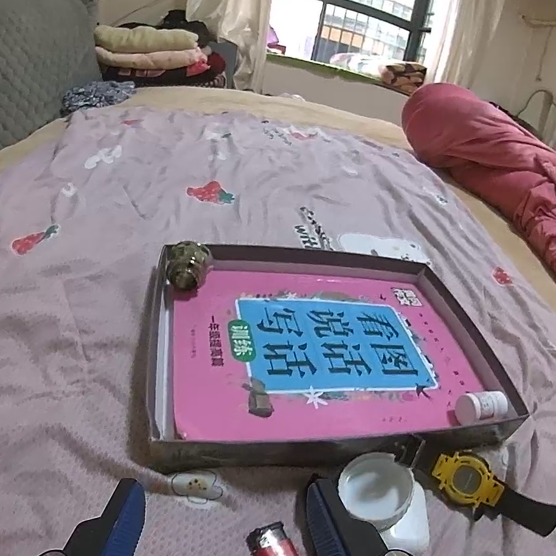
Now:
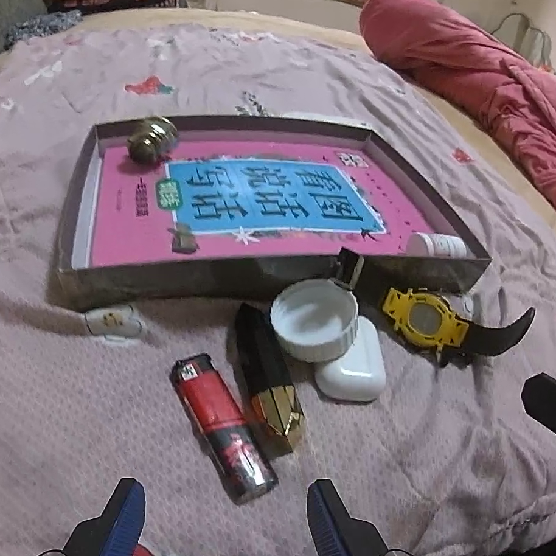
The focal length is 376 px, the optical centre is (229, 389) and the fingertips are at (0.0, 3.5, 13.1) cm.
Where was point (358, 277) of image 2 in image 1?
[418, 458]
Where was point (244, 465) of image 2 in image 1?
out of view
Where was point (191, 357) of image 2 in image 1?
[268, 525]
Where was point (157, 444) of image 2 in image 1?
out of view
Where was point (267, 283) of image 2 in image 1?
[336, 456]
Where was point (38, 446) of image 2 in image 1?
out of view
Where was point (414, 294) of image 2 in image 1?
[460, 457]
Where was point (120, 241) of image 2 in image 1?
[198, 396]
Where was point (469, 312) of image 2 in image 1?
[504, 465]
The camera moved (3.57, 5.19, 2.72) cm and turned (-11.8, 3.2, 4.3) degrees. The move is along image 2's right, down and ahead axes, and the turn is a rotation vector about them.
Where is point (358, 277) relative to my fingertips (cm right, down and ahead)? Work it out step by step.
In image 1: (418, 458)
Lens distortion: too large to triangulate
Depth ~ 19.4 cm
Right of the camera ~ 7.2 cm
Down from the camera ~ -6.3 cm
Offset = (right, down, depth) - fingertips = (7.2, -6.3, 19.4) - (0.0, 3.5, 13.1) = (7.2, -9.8, 6.3) cm
Between the fingers? no
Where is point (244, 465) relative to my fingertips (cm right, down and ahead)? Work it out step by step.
In image 1: out of view, so can't triangulate
Depth ~ 17.6 cm
Right of the camera = (x - centre x) * depth / focal length = (244 - 229) * 17.6 / 376 = 0.7 cm
Down from the camera = (y - centre y) * depth / focal length = (465 - 389) * 17.6 / 376 = 3.6 cm
Offset = (right, down, depth) - fingertips = (0.7, 3.6, 17.6) - (0.0, 3.5, 13.1) = (0.7, 0.1, 4.5) cm
Between the fingers? no
